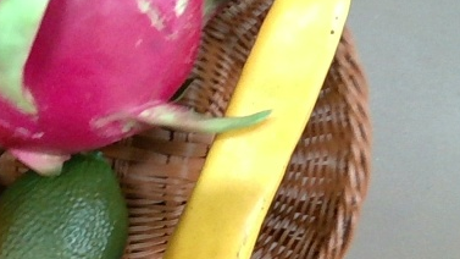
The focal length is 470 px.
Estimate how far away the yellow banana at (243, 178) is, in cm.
17.9
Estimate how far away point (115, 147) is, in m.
0.260
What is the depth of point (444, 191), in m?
0.387
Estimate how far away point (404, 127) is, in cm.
36.3
